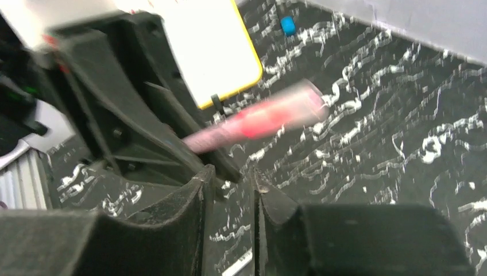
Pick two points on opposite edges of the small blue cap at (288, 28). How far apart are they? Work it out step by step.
True size ≈ 4.3 cm
Endpoints: (284, 17), (291, 35)
Apparent size = √((291 - 284)² + (35 - 17)²) = 19 px
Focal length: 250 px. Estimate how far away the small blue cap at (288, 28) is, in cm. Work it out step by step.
Distance from the camera = focal length · true size / apparent size = 250 · 4.3 / 19 = 56.6 cm
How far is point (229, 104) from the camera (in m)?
0.498
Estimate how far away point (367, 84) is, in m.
0.432
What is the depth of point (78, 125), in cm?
15.5
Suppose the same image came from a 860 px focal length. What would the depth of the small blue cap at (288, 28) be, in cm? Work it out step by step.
Distance from the camera = focal length · true size / apparent size = 860 · 4.3 / 19 = 194.6 cm
